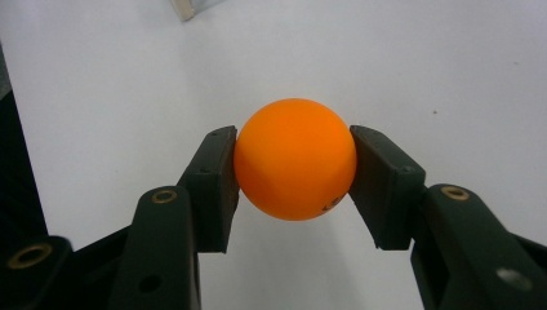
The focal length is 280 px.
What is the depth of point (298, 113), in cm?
9.4
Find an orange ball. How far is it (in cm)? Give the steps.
Pixel: (294, 156)
Edges: (252, 202), (337, 116)
Apparent span = √((337 − 252)² + (202 − 116)²) = 121 px
True span ≈ 4.1 cm
Depth = focal length × true span / apparent span = 280 × 4.1 / 121 = 9.5 cm
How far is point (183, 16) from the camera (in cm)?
21.5
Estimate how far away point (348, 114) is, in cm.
19.2
